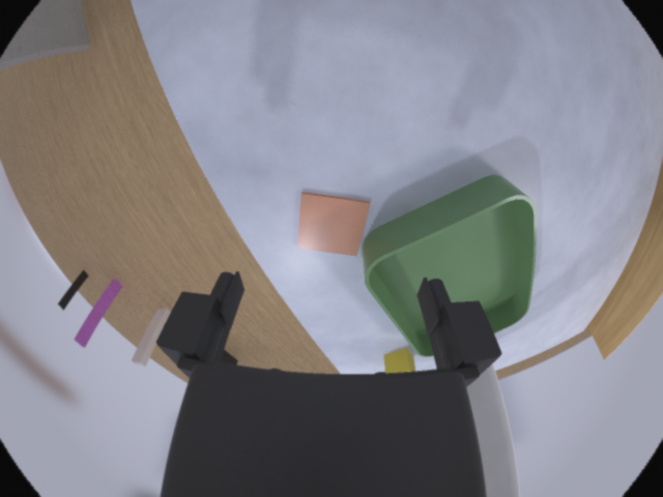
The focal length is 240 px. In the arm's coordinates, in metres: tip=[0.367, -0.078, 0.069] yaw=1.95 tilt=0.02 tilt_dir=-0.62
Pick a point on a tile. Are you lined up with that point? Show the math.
Tile: at (332, 224)
Where the gripper would land: (335, 212)
Gap right in the image ≈ -0.003 m
Gap up in the image ≈ -0.012 m
Image right, in the arm's axes = (cos(yaw), sin(yaw)) = (cos(1.95), sin(1.95)) = (-0.370, 0.929)
Image up, in the arm's axes = (-sin(yaw), cos(yaw)) = (-0.929, -0.370)
Move = gap right × image right + gap up × image up = -0.003 × (-0.370, 0.929) + (-0.012) × (-0.929, -0.370) = (0.012, 0.002) m
Goal = tip + move = (0.367, -0.078) + (0.012, 0.002) = (0.379, -0.076) m
Distance to move = √(0.012² + 0.002²) = 0.012 m
Lined up (within 0.02 m)? 0.012 < 0.02, so yes
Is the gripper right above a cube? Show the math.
Cube: at (399, 361)
Where the gripper would land: (335, 212)
Gap right in the image ≈ 0.110 m
Gap up in the image ≈ -0.244 m
Image right, in the arm's axes = (cos(yaw), sin(yaw)) = (cos(1.95), sin(1.95)) = (-0.370, 0.929)
Image up, in the arm's axes = (-sin(yaw), cos(yaw)) = (-0.929, -0.370)
Move = gap right × image right + gap up × image up = 0.110 × (-0.370, 0.929) + (-0.244) × (-0.929, -0.370) = (0.186, 0.192) m
Goal = tip + move = (0.367, -0.078) + (0.186, 0.192) = (0.553, 0.114) m
Distance to move = √(0.186² + 0.192²) = 0.267 m
Lined up (within 0.02 m)? 0.267 ≥ 0.02, so no
